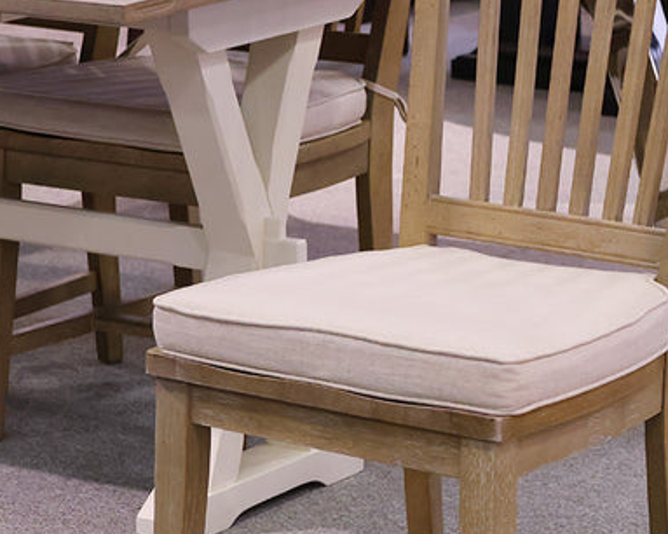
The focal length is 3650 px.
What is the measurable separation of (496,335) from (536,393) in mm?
74

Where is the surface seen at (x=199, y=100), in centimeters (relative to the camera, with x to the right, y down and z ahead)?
(-16, -20, 437)

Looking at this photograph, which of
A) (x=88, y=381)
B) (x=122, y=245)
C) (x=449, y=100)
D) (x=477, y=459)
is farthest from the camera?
(x=449, y=100)

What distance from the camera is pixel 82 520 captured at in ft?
15.6

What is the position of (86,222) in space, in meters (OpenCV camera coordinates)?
(-0.33, -0.06, 4.83)

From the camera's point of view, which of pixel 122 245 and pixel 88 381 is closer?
pixel 122 245

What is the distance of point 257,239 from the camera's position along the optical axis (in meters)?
4.59

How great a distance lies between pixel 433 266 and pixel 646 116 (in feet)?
7.66

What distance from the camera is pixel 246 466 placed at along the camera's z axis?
4.87 metres

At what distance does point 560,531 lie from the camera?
471 centimetres

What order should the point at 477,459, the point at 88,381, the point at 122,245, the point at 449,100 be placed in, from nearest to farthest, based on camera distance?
1. the point at 477,459
2. the point at 122,245
3. the point at 88,381
4. the point at 449,100

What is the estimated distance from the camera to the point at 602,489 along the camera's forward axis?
498cm

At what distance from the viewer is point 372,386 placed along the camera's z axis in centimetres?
327

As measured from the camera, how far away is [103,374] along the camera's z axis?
19.0 ft

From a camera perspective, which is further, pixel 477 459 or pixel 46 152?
pixel 46 152

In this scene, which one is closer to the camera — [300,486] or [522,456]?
[522,456]

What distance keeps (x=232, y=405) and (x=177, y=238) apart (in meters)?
1.28

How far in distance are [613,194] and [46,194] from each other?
398cm

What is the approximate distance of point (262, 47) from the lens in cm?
459

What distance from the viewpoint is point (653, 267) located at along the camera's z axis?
3.72m

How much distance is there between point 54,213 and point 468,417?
177 centimetres

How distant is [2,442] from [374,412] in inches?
81.3

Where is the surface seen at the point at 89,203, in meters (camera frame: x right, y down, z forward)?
(-0.40, -0.11, 6.06)
